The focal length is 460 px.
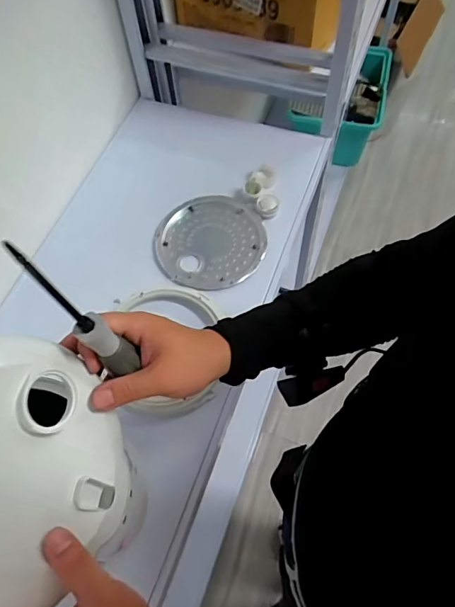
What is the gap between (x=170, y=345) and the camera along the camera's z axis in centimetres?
38.4

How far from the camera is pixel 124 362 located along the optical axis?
0.385 m

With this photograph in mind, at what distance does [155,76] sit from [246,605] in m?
1.416

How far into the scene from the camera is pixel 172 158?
2.948ft

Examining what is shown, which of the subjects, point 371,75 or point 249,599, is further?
point 371,75

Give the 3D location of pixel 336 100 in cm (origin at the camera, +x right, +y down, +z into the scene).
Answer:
(21.8, -40.7, 91.6)

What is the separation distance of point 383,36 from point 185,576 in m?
2.285

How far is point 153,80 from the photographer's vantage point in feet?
3.160

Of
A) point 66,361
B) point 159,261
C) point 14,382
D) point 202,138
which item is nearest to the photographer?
point 14,382

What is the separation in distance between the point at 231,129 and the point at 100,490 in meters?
0.734

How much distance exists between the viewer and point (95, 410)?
14.71 inches

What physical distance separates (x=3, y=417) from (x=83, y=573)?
124 millimetres

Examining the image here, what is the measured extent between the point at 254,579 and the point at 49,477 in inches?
49.77

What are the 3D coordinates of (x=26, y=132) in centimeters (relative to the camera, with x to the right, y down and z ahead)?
(-39.5, -33.5, 88.8)

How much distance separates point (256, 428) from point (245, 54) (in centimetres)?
110.6

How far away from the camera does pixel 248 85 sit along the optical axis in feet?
3.171

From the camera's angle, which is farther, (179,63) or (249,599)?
(249,599)

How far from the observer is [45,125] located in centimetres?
90.0

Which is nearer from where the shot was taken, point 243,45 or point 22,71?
point 22,71

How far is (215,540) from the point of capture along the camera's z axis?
4.529 ft

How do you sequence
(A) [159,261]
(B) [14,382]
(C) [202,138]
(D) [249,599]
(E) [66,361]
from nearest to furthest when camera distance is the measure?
(B) [14,382], (E) [66,361], (A) [159,261], (C) [202,138], (D) [249,599]

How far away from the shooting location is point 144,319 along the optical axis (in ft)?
1.297

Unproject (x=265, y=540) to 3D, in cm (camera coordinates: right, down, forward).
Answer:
(11.9, 75.3, 145.2)
